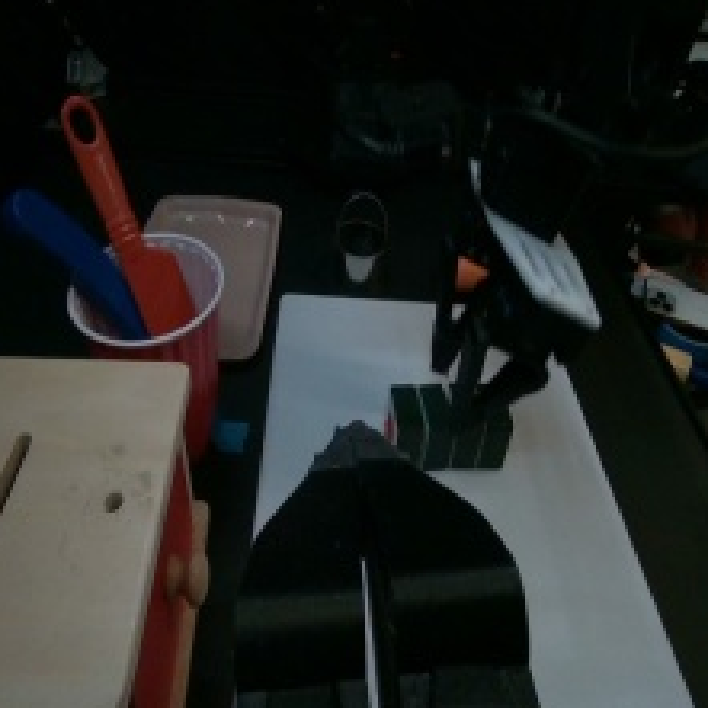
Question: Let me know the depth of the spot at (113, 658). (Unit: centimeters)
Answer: 18.8

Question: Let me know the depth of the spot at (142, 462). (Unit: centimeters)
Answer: 24.6

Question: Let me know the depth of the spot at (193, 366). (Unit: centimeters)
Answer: 34.0

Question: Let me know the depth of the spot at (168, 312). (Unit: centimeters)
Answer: 38.9

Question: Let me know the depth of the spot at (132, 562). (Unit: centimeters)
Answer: 21.3

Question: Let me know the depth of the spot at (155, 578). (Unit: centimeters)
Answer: 23.9

